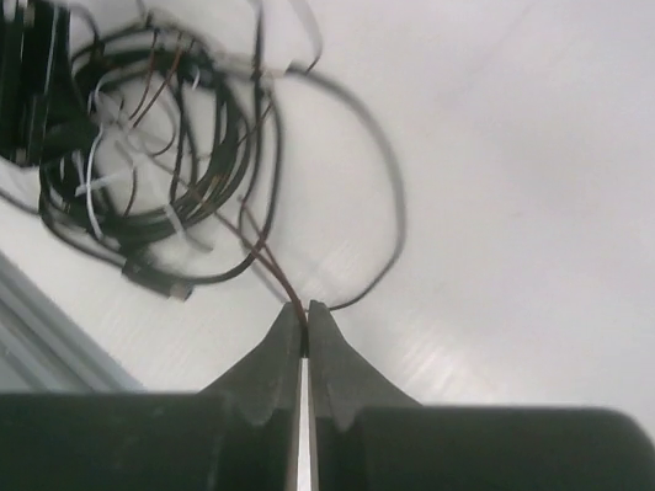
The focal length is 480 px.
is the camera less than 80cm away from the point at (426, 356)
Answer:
Yes
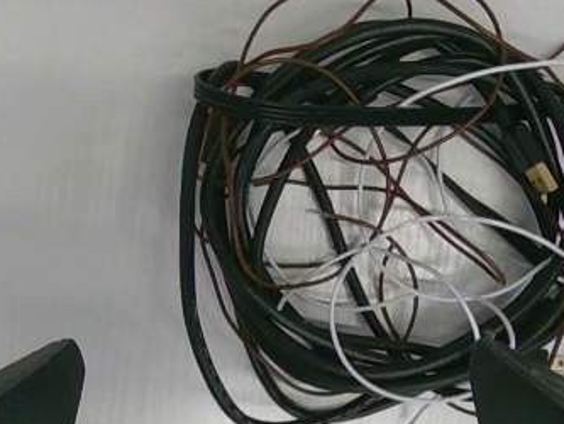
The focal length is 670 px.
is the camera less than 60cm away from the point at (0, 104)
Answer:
Yes
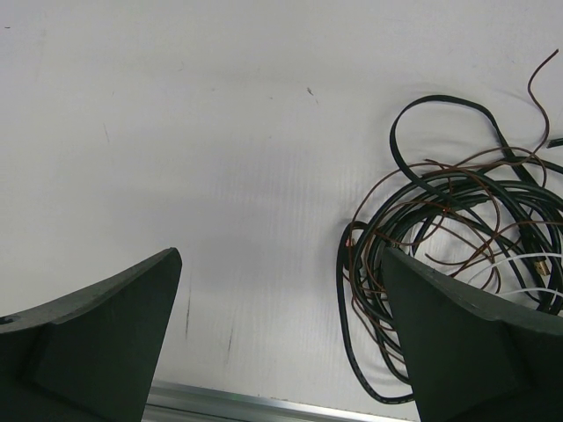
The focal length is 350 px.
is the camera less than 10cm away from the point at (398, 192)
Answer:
No
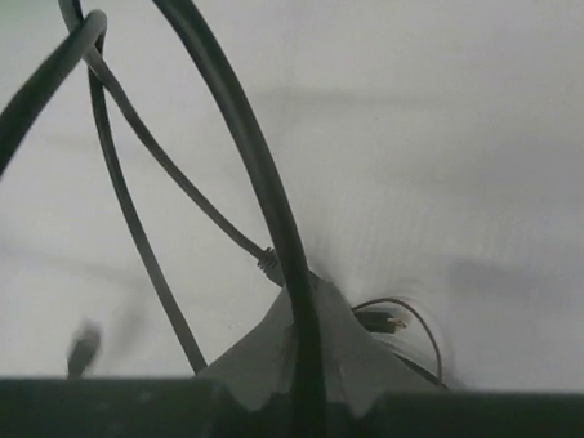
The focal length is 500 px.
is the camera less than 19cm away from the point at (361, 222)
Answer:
No
